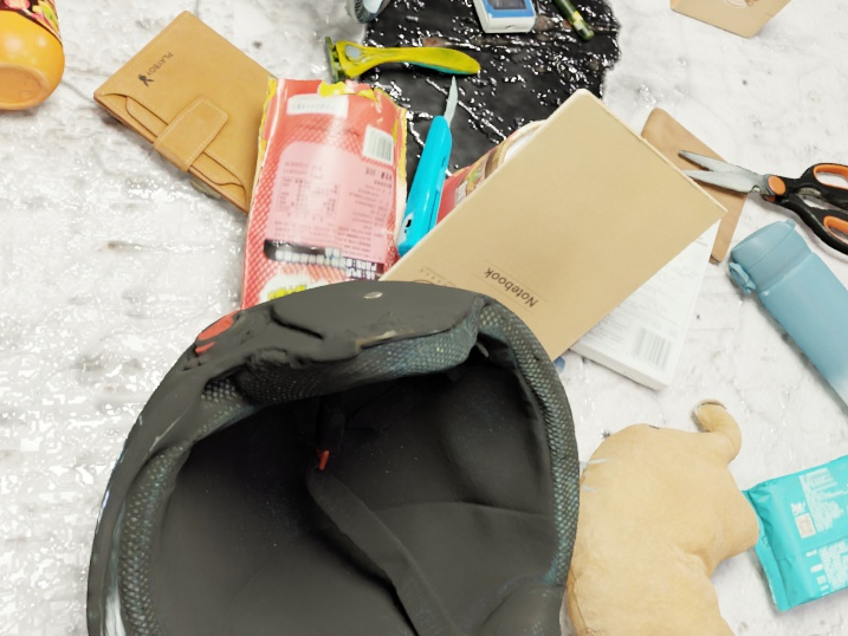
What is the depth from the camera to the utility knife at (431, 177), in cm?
80.4
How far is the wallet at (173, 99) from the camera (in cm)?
76.1
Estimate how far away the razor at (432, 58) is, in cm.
85.7
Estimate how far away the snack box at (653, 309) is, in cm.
85.8
